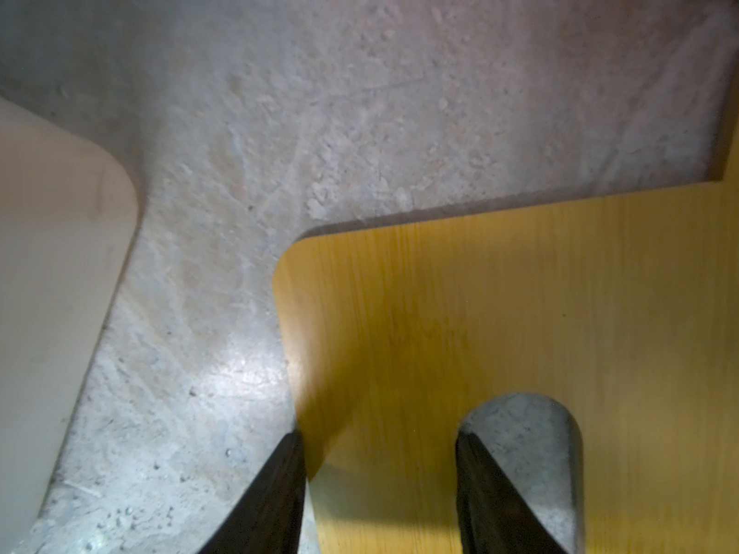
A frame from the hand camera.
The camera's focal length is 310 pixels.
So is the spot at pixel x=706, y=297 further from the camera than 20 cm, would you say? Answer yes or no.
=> No.
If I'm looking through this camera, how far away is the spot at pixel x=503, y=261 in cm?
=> 8.1
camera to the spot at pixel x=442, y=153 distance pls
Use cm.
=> 8.2
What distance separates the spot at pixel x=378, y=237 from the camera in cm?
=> 8.2
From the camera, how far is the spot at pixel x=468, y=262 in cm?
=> 8.1
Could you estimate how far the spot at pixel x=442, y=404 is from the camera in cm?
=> 8.7
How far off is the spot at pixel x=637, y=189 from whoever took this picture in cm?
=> 8.3
